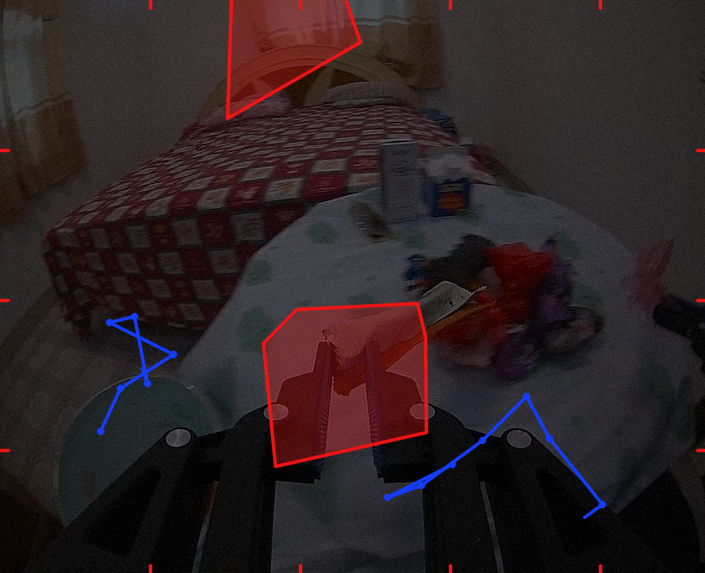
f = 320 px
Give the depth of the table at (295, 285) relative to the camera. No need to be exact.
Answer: 15 inches
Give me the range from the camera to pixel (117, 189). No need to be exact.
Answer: 41 inches
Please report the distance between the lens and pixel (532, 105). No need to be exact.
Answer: 62 inches
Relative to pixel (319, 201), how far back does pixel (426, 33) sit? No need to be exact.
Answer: 45 inches
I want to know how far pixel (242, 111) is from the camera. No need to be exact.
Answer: 75 inches
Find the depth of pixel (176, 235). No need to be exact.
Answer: 30 inches
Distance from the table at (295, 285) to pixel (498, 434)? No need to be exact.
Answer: 11 inches
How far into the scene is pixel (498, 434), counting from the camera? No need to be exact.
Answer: 8 inches
